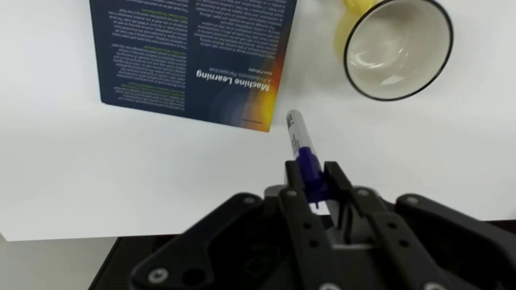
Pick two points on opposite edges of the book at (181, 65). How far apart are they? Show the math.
True span ≈ 20.8 cm
Edge pixels: (97, 65), (282, 65)
Apparent span = 282 − 97 = 185 px
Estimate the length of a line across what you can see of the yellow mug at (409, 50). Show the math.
True span ≈ 11.4 cm
Edge pixels: (335, 50), (451, 50)
Apparent span = 451 − 335 = 116 px
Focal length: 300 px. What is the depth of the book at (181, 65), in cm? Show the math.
Distance from the camera = focal length × true span ÷ apparent span = 300 × 20.8 ÷ 185 = 33.7 cm
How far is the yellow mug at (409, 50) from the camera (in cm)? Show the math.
Distance from the camera = focal length × true span ÷ apparent span = 300 × 11.4 ÷ 116 = 29.5 cm
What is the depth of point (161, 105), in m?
0.35
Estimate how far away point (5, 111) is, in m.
0.41
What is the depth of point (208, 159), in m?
0.44
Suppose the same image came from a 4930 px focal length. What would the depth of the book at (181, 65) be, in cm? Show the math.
Distance from the camera = focal length × true span ÷ apparent span = 4930 × 20.8 ÷ 185 = 554.3 cm
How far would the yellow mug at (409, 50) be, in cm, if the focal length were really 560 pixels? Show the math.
Distance from the camera = focal length × true span ÷ apparent span = 560 × 11.4 ÷ 116 = 55.0 cm
